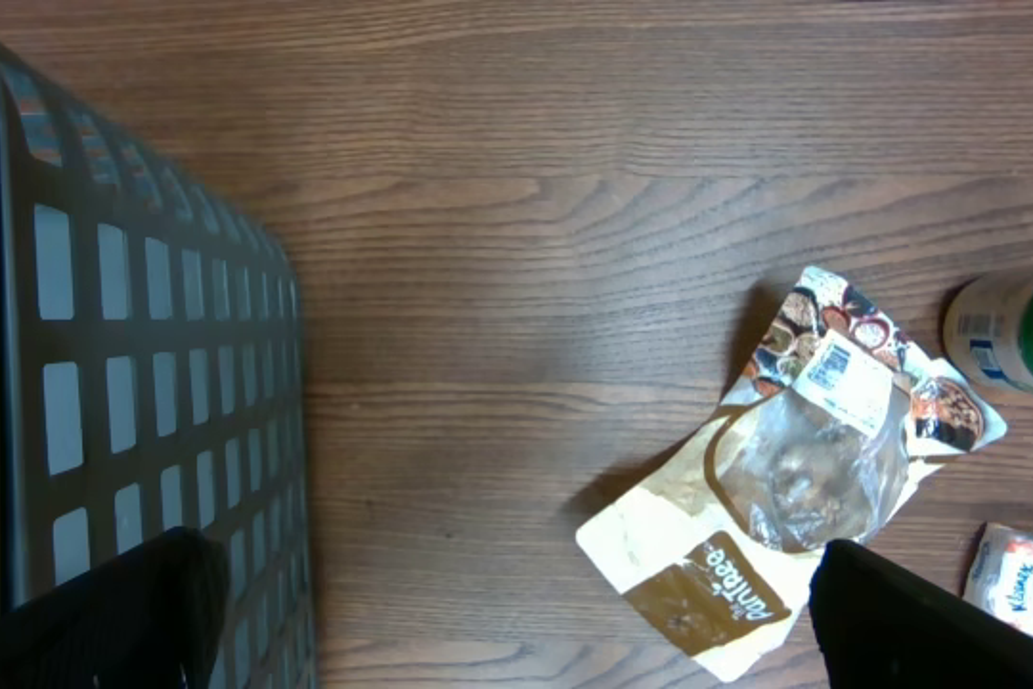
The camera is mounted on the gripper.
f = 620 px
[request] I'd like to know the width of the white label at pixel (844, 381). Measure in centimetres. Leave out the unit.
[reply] 4.8
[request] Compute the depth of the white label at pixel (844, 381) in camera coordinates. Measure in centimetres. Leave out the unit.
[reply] 32.1
